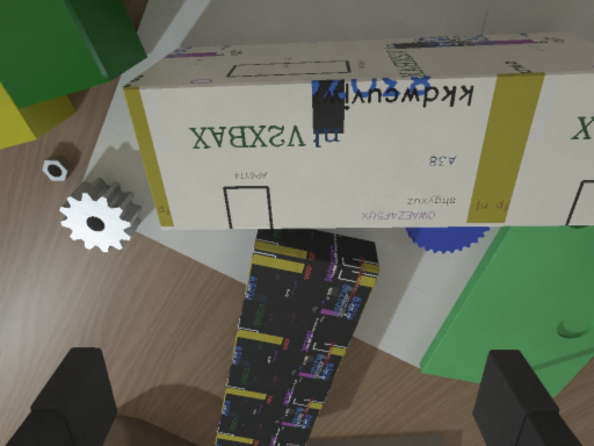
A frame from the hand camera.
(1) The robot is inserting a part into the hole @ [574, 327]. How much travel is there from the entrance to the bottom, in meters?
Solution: 0.003 m
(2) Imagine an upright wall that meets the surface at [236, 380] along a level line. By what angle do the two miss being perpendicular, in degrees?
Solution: 0°
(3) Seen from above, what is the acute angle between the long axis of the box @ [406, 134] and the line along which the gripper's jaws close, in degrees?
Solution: 3°
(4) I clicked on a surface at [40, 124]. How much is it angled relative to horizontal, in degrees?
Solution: 90°
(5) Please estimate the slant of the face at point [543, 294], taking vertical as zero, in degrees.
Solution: 90°
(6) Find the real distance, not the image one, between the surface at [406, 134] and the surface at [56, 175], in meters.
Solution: 0.202 m
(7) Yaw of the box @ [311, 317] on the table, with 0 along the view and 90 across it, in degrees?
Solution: 8°
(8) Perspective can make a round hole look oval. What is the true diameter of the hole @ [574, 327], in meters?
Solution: 0.023 m
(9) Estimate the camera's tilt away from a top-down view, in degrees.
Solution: 34°
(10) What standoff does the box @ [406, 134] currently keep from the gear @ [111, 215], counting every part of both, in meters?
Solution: 0.049 m
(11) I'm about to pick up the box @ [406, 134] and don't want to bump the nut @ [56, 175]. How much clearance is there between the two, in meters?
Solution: 0.077 m
